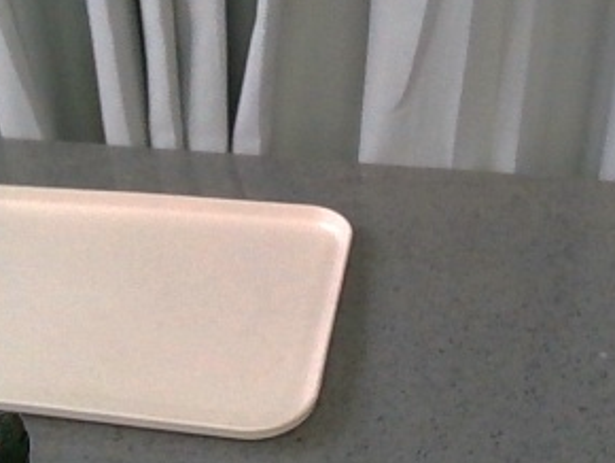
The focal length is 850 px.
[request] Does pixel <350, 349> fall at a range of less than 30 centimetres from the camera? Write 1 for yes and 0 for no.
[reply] 0
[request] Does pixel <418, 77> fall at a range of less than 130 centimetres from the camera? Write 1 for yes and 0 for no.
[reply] 1
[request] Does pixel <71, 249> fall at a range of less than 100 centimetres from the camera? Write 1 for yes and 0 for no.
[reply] 1
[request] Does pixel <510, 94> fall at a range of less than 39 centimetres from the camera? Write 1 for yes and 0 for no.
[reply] 0
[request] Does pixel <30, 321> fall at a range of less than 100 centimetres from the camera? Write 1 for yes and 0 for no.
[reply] 1
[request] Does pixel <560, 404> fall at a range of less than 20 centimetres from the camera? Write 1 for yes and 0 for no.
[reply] 0
